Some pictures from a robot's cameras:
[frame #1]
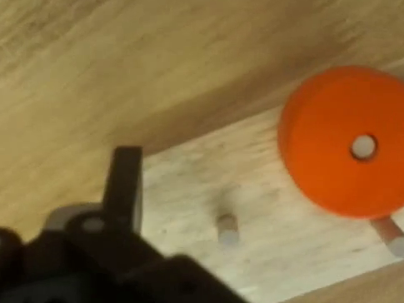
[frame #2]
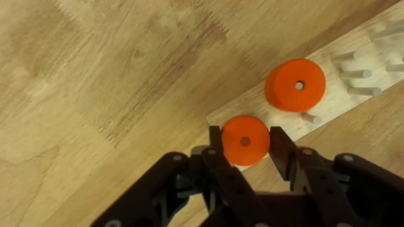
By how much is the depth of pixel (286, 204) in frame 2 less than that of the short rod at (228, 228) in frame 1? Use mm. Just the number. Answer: 89
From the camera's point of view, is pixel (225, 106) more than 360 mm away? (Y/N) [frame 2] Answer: N
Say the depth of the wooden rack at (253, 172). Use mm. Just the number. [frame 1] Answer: 183
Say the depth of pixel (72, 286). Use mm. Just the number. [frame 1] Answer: 114
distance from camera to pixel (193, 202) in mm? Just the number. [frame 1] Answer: 186
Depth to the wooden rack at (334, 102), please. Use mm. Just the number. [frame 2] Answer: 186
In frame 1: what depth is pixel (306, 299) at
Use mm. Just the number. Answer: 192
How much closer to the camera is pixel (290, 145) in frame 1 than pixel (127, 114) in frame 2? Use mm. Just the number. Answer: 41
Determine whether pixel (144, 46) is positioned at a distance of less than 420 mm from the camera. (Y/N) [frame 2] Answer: Y
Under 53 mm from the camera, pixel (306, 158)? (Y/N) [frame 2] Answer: N
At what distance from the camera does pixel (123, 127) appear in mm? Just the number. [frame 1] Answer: 182
